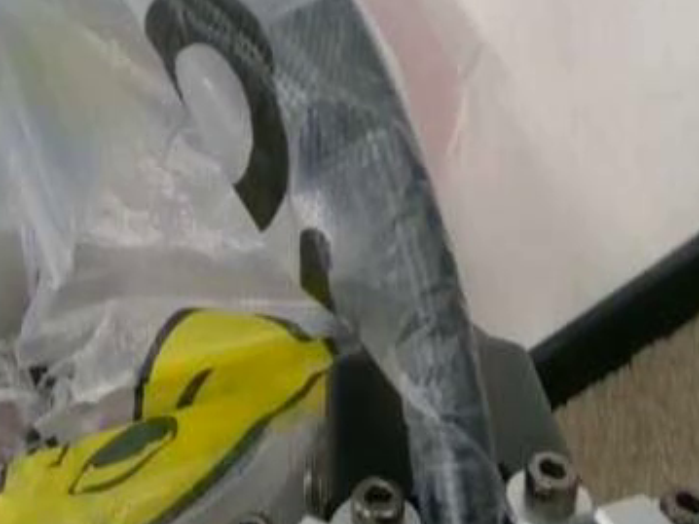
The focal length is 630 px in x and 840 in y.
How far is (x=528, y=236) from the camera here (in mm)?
412

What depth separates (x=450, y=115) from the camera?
1.242 feet

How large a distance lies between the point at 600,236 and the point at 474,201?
8.7cm

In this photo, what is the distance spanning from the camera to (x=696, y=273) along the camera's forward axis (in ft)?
1.374

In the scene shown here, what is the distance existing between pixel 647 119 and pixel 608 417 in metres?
0.155

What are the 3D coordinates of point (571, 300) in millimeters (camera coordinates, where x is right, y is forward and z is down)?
(150, 431, 20)

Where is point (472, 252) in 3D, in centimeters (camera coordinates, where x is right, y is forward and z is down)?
(7.9, 41.4, -0.4)

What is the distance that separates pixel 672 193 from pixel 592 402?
122mm

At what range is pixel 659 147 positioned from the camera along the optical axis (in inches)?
15.38

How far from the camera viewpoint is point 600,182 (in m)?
0.399

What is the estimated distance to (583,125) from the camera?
38.4 centimetres

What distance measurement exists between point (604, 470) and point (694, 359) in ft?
0.269

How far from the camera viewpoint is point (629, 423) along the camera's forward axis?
0.429 meters

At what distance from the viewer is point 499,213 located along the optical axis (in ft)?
1.326

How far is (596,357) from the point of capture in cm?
44.2

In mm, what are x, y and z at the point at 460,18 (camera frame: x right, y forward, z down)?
(61, 359, -100)
